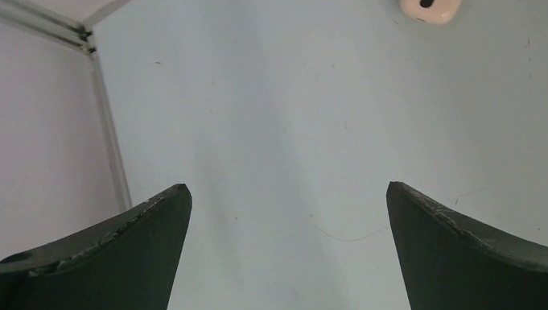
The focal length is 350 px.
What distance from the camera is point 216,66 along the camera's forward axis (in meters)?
0.425

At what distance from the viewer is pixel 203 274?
0.409 meters

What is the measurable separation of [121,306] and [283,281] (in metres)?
0.296

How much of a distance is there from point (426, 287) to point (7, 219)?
1.452ft

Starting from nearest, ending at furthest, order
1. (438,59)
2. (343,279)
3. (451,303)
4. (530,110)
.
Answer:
(451,303) < (530,110) < (438,59) < (343,279)

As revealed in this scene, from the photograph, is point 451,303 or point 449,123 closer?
point 451,303

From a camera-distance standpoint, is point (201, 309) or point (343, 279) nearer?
point (343, 279)

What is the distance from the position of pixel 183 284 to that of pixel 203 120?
0.198m

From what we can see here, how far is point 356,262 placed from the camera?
341 millimetres

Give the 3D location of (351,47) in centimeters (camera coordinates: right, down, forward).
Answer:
(8.2, -11.4, 35.9)

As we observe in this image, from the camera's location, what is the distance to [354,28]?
1.177 ft

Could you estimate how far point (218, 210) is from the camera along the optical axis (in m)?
0.409

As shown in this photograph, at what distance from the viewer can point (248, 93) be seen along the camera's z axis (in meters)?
0.404

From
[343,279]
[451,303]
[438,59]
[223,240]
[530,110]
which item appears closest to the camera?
[451,303]

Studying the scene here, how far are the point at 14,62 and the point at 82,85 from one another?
9.3 centimetres

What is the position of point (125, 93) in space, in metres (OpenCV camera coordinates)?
(-0.203, -0.085, 0.481)

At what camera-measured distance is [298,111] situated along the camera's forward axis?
0.378 meters

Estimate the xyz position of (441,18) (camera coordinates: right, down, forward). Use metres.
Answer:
(0.156, -0.127, 0.311)

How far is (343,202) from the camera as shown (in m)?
0.351

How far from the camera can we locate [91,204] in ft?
1.597

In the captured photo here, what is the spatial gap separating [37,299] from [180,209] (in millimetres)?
76

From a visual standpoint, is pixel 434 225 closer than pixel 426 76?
Yes

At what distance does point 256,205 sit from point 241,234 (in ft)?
0.124
